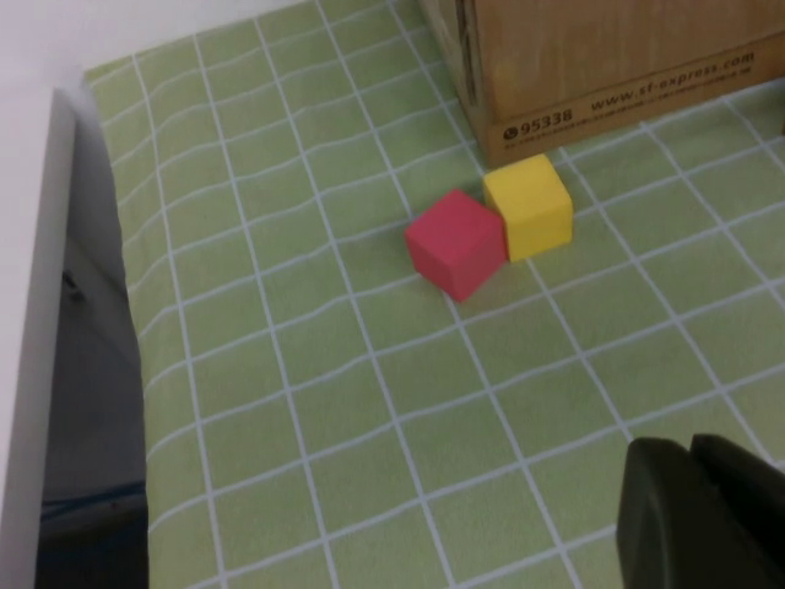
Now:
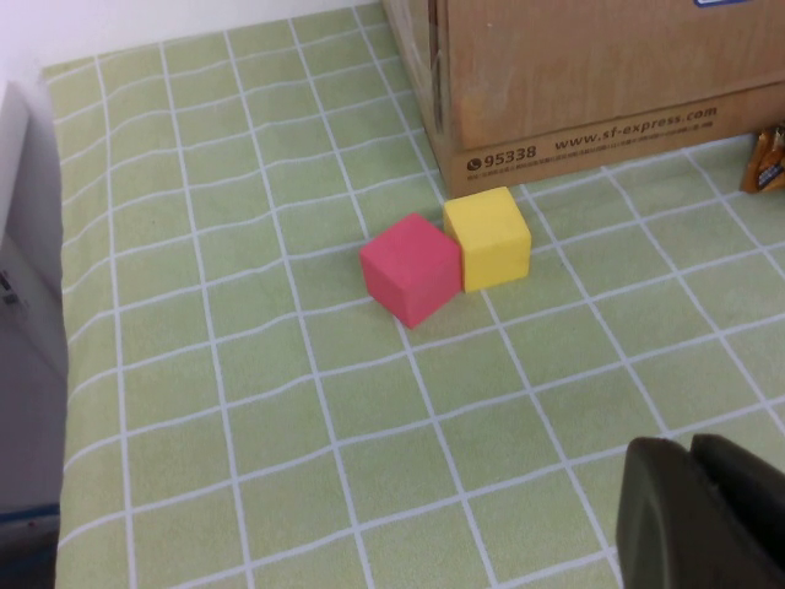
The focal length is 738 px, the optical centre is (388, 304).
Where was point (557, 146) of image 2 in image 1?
[593, 107]
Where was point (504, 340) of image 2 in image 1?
[552, 307]
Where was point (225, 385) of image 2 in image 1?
[287, 370]
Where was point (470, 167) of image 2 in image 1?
[507, 136]
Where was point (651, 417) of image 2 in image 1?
[704, 373]
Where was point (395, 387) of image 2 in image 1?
[449, 360]
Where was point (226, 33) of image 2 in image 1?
[256, 20]
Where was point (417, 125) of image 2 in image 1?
[451, 96]
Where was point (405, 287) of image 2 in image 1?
[451, 264]
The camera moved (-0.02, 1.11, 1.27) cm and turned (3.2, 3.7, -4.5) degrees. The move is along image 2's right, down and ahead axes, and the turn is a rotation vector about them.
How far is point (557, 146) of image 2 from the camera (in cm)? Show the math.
In image 1: (593, 107)
Lens distortion: small
Corrected for the turn = (593, 107) rotated by (-3.2, -3.7, 4.5) degrees = (553, 168)
Disparity in y = 168 - 146 = 22 px
Pixels from centre = 168 - 304 = -136 px
Depth = (focal length * move down - pixels from centre * move ahead) / disparity = (738 * 1.11 - (-136) * 1.27) / 22 = (819.18 - (-172.72)) / 22 = 991.9 / 22 = 45.1 cm
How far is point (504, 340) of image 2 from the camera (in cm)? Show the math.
In image 1: (552, 307)
Lens distortion: small
Corrected for the turn = (552, 307) rotated by (-3.2, -3.7, 4.5) degrees = (501, 359)
Disparity in y = 359 - 340 = 19 px
Pixels from centre = 359 - 304 = 55 px
Depth = (focal length * move down - pixels from centre * move ahead) / disparity = (738 * 1.11 - 55 * 1.27) / 19 = (819.18 - 69.85) / 19 = 749.33 / 19 = 39.4 cm
